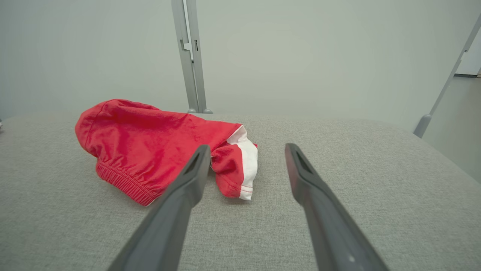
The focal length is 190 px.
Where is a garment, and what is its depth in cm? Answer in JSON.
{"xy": [142, 139], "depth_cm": 24.7}
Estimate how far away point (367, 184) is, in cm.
25.2
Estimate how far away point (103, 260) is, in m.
0.171
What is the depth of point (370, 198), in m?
0.232
